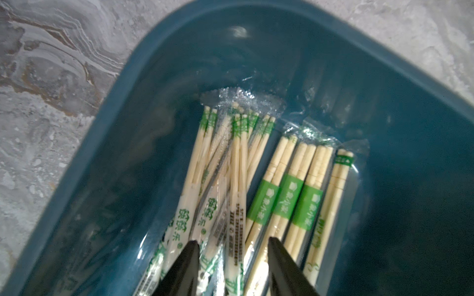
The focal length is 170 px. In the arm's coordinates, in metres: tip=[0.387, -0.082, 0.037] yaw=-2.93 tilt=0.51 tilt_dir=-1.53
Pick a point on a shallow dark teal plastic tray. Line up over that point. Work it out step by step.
Shallow dark teal plastic tray: at (277, 47)
Where the gripper would land: (231, 237)
Error right in the image ≈ 0.018 m
Error up in the image ≈ 0.091 m
Image right, in the arm's axes = (cos(yaw), sin(yaw)) = (cos(-2.93), sin(-2.93)) = (-0.978, -0.210)
Image up, in the arm's axes = (-sin(yaw), cos(yaw)) = (0.210, -0.978)
Move = error right × image right + error up × image up = 0.018 × (-0.978, -0.210) + 0.091 × (0.210, -0.978) = (0.002, -0.093) m
New position = tip + move = (0.387, -0.082) + (0.002, -0.093) = (0.389, -0.175) m
Distance to move = √(0.002² + (-0.093)²) = 0.093 m
Already lined up (within 0.02 m)? 0.093 ≥ 0.02, so no
